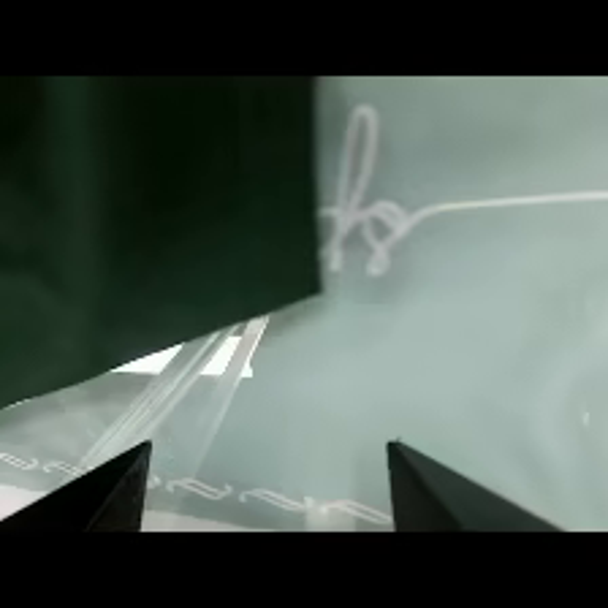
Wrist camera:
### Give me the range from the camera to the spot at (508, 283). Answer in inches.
7.1 in

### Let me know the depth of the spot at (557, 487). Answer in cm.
21.3 cm

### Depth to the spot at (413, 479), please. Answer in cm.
17.0 cm

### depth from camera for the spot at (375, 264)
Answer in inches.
7.6 in

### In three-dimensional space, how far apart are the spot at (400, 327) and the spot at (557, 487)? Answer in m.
0.079 m

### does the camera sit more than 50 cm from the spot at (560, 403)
no

